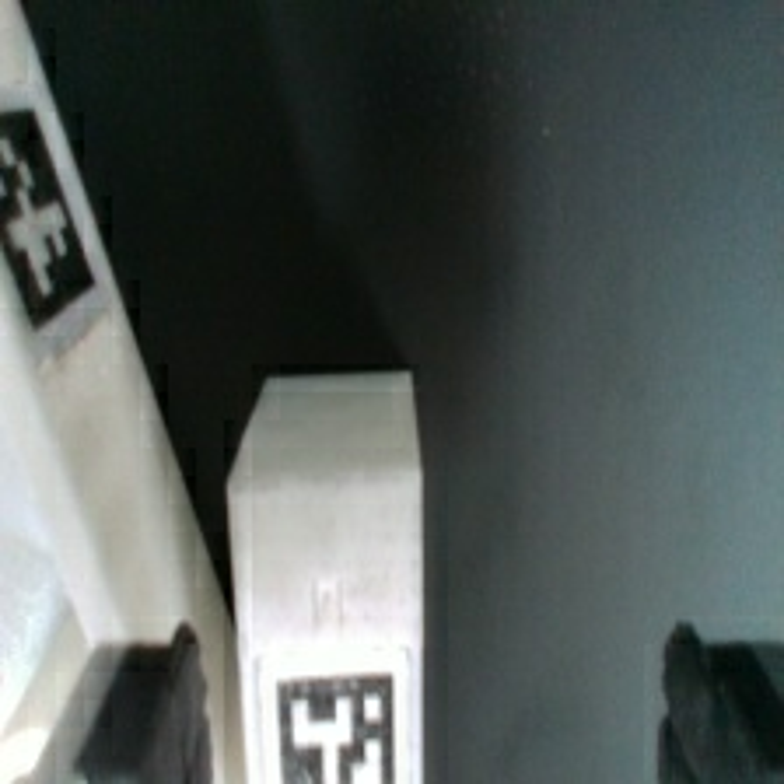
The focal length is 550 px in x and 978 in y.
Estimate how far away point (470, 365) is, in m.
0.12
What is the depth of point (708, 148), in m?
0.11
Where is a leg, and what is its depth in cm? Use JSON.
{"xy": [334, 582], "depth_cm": 8.9}
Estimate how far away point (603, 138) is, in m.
0.11
